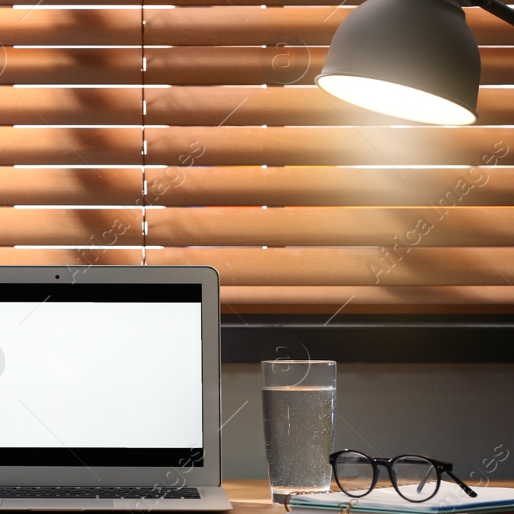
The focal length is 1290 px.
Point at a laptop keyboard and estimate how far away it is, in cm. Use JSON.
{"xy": [58, 491], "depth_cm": 127.4}
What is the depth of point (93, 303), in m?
1.331
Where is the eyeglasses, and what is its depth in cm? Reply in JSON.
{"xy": [400, 473], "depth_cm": 123.4}
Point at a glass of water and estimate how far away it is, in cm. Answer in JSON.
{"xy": [298, 424], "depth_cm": 129.7}
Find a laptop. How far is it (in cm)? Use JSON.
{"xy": [59, 390], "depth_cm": 131.7}
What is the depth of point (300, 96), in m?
1.529
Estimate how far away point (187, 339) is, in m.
1.324
